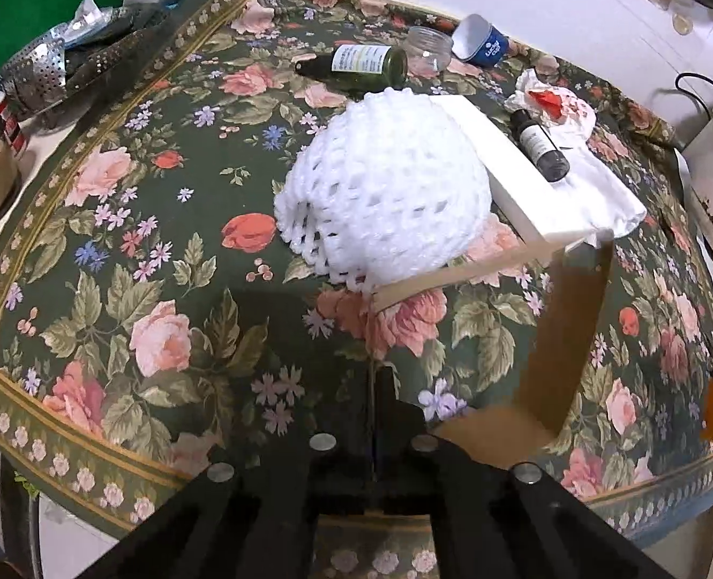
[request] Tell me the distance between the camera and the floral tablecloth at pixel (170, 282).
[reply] Depth: 141 millimeters.
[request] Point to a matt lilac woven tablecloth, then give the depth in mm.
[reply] There isn't a matt lilac woven tablecloth in this view.
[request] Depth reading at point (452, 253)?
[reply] Approximately 130 millimeters.
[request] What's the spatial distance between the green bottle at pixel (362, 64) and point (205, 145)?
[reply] 122 millimeters
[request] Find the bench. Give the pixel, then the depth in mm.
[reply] No bench in view, so I can't say.
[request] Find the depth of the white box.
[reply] Around 199 millimeters.
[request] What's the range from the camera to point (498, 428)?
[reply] Close to 132 millimeters.
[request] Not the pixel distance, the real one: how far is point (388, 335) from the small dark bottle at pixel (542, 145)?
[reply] About 202 millimeters apart.
